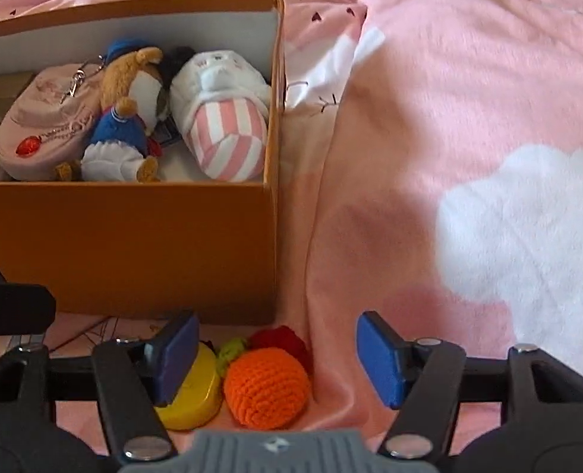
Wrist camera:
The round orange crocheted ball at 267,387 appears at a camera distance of 20.8 cm.
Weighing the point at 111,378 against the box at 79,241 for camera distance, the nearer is the point at 111,378.
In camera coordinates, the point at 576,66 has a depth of 22.9 cm.
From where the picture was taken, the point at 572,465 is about 4.9 cm away.
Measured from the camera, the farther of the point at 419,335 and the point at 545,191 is the point at 419,335.
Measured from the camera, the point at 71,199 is 17.5 cm away.
